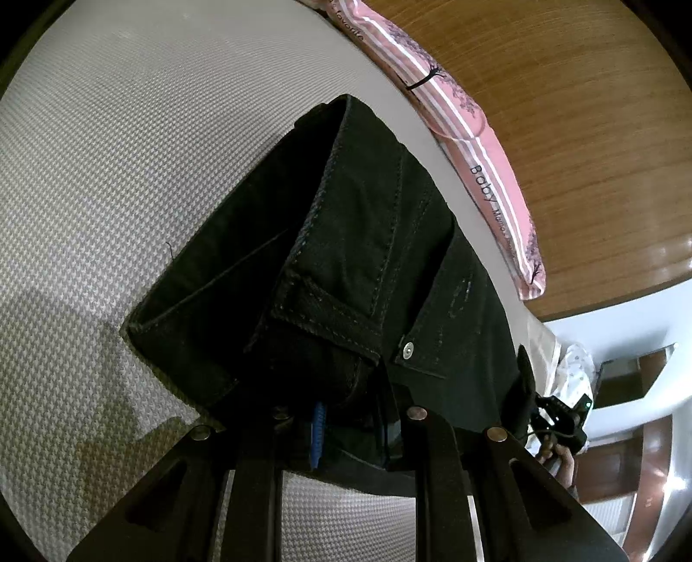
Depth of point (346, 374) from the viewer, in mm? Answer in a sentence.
Point (346, 374) sits 101 mm from the camera.
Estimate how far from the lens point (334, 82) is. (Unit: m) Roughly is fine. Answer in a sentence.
Along the camera's viewing axis, point (334, 82) is 0.23 m out.
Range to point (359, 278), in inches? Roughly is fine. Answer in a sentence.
Measured from the camera, point (359, 278) is 4 in away.
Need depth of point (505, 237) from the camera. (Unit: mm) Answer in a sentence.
The estimated depth of point (505, 237) from the camera is 549 mm.
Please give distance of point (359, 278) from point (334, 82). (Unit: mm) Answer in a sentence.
The direct distance between point (359, 278) and point (334, 82) works out to 261 mm.
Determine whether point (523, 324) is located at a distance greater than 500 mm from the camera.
Yes.
